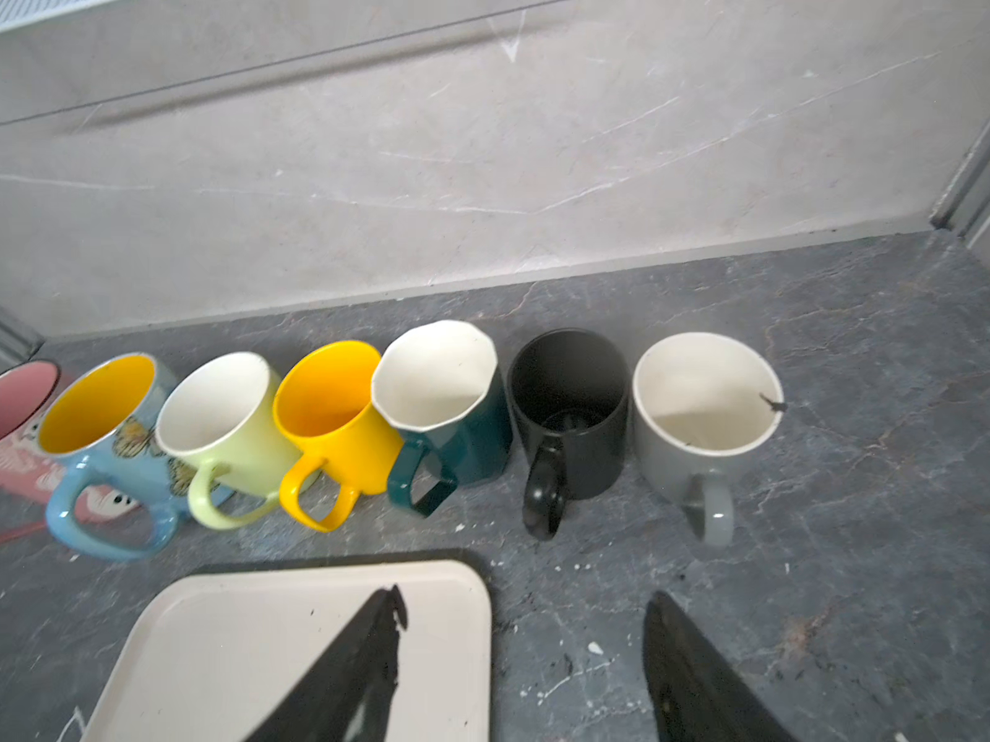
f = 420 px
Q1. Can you tell me whether moving the gripper 400 millimeters forward would leave its fingertips short of the black mug?
A1. Nope.

Q2. Would the black mug be to the right of the fingers in this picture?
A2. Yep.

Q3. What's the sideways direction that gets the gripper in line with the handle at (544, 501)?
A3. Right.

